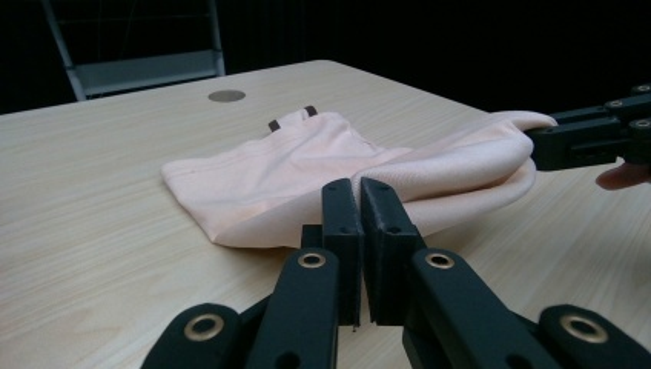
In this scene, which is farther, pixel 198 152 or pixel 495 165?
pixel 198 152

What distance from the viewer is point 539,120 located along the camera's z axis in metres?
0.18

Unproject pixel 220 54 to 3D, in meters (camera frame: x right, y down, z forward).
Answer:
(-0.625, -0.773, 1.974)

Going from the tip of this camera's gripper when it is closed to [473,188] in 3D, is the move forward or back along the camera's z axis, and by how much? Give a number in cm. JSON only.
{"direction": "forward", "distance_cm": 3.4}

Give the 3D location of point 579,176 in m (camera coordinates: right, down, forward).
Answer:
(0.241, -0.008, 0.313)

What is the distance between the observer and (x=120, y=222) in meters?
0.24

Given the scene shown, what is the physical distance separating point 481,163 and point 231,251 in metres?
0.16

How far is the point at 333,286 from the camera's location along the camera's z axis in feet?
0.20

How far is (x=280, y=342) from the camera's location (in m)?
0.05

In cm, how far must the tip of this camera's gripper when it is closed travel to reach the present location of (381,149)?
21.4

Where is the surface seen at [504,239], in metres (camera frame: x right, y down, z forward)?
(0.128, 0.039, 0.238)

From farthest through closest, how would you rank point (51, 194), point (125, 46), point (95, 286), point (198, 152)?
point (125, 46) > point (198, 152) > point (51, 194) > point (95, 286)

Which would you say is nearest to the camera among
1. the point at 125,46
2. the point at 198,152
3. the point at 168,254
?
the point at 168,254

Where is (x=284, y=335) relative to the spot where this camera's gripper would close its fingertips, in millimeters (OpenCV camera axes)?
(-16, 16, -63)

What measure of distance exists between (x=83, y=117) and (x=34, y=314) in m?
0.28

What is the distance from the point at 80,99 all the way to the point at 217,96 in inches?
63.95

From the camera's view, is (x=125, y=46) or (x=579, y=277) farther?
(x=125, y=46)

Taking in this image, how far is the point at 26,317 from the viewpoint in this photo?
0.17 m

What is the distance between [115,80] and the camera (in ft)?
5.70

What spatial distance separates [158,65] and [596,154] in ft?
6.79

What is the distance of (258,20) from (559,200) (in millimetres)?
2470

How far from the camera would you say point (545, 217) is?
26.0cm

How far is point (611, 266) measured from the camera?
0.22 metres

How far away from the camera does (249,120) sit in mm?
390

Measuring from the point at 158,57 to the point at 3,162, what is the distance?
1774 millimetres

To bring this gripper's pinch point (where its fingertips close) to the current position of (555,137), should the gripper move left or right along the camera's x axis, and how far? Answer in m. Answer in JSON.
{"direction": "right", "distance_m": 0.109}

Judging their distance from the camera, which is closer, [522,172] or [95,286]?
[522,172]
